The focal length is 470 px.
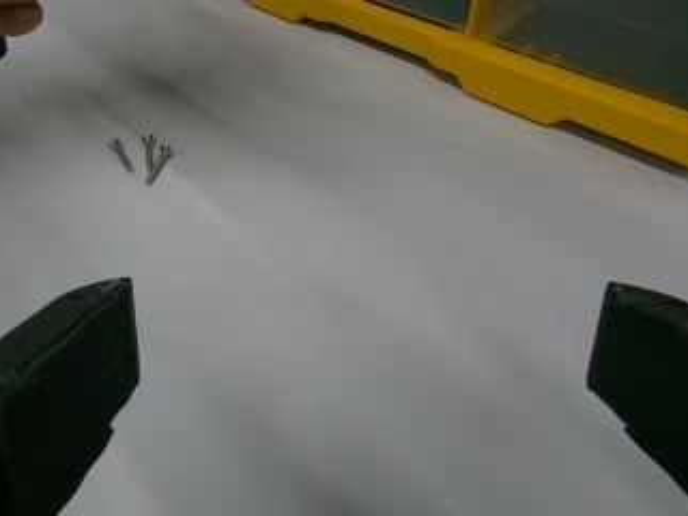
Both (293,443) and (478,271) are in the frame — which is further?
(478,271)

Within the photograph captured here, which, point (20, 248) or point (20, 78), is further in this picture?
point (20, 78)

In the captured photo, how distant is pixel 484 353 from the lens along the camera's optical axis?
6.66 inches

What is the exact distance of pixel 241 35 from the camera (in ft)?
1.068

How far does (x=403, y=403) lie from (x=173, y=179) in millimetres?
157

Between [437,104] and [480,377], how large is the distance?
16.2 centimetres

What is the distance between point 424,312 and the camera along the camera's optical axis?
0.180 m

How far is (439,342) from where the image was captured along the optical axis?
172 millimetres

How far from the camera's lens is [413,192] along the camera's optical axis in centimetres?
22.1

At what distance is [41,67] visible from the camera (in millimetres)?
307

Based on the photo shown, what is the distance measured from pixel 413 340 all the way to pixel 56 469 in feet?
0.425

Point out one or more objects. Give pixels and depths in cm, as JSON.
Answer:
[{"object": "screws", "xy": [149, 155], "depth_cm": 24.2}, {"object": "organizer", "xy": [551, 91], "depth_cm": 23.7}]

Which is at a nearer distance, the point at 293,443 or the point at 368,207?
the point at 293,443

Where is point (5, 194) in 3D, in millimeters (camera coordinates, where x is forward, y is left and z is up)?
(228, 174, 33)

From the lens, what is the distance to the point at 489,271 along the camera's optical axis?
0.191m

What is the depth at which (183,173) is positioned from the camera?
23.5cm

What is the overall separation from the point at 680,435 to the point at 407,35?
25.7 cm

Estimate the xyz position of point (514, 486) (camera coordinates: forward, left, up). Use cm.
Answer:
(14.1, -5.1, -6.8)
